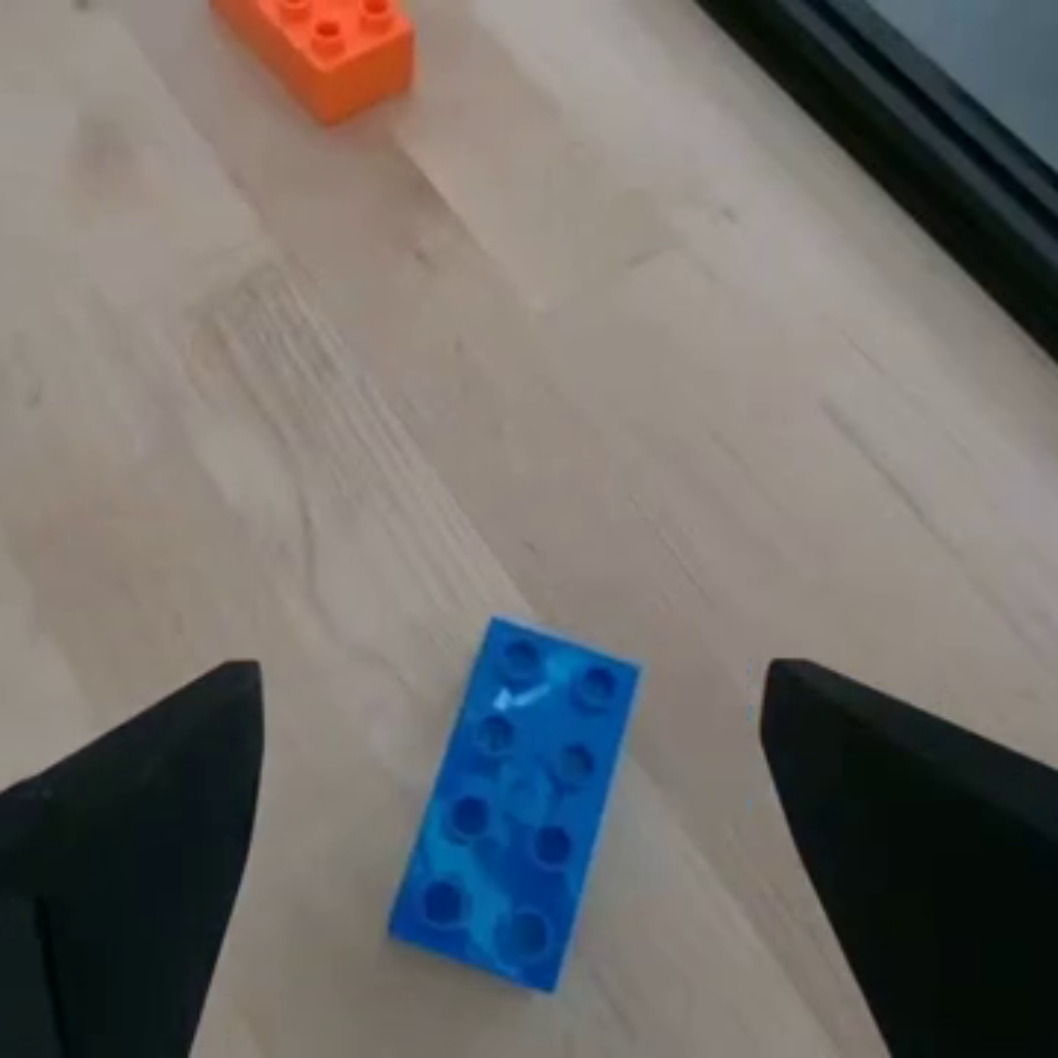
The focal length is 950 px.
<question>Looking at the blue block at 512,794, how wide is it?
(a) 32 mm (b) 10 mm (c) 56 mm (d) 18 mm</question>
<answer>a</answer>
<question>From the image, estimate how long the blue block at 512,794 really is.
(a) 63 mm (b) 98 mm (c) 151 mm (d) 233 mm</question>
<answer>a</answer>
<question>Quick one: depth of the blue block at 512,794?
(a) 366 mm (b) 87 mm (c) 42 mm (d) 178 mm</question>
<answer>d</answer>
